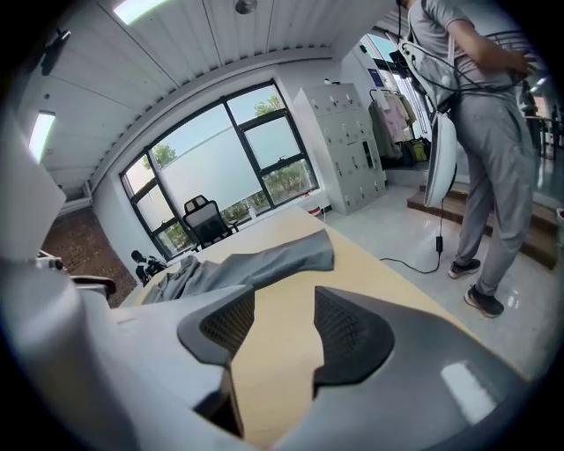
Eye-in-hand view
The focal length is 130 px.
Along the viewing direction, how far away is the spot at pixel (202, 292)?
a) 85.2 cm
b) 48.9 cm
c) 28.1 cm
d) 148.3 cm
c
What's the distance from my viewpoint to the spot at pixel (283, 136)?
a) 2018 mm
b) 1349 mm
a
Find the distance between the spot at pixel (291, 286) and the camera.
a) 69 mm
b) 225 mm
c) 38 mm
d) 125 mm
b
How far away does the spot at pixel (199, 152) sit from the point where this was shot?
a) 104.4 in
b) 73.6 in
b
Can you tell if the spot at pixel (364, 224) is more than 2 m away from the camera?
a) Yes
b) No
b
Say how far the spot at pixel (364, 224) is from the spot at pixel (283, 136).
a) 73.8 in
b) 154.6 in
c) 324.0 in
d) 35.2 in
a
